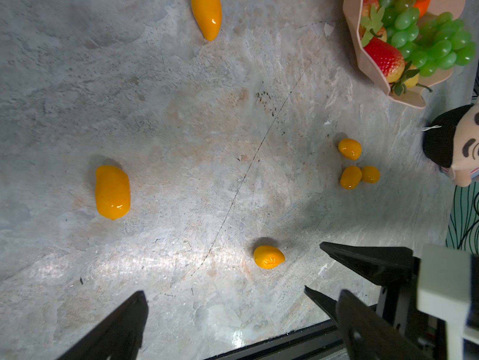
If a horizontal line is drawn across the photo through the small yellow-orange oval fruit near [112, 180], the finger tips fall below it.
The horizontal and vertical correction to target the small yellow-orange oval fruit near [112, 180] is 10.0 centimetres to the left and 2.0 centimetres up.
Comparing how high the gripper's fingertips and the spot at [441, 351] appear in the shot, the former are higher.
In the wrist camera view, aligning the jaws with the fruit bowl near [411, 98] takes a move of 23.2 centimetres to the right and 6.2 centimetres up.
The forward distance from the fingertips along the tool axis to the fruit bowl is 23.4 centimetres.
